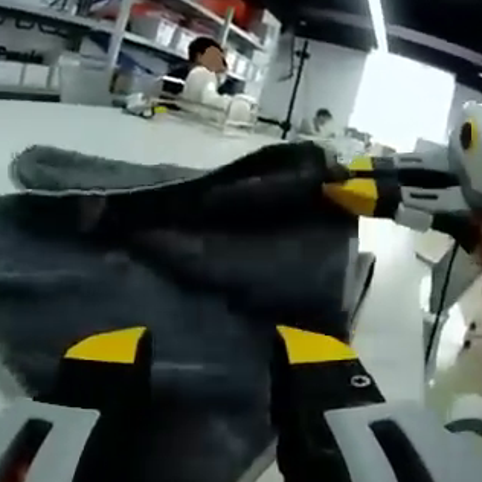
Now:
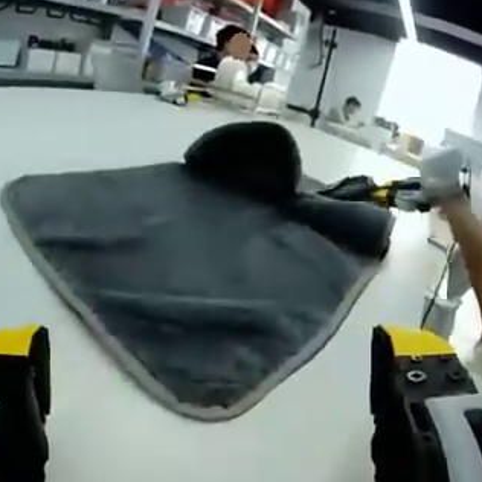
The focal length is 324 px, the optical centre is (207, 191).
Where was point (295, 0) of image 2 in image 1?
[265, 12]
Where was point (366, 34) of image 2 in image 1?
[337, 45]
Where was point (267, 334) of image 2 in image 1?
[248, 407]
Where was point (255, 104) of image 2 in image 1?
[225, 116]
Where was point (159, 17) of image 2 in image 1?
[128, 29]
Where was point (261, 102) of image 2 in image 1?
[231, 115]
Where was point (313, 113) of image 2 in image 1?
[284, 125]
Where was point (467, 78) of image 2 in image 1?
[439, 86]
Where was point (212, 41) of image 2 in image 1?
[183, 54]
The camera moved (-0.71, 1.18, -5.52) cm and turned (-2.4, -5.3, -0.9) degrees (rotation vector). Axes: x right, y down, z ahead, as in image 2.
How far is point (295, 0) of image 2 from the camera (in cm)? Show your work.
Same point in image 1: (265, 12)
Lens distortion: too large to triangulate
Estimated depth ≈ 461.3 cm
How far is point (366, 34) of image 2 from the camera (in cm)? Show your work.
Same point in image 1: (337, 45)
Lens distortion: too large to triangulate
Estimated depth ≈ 474.4 cm
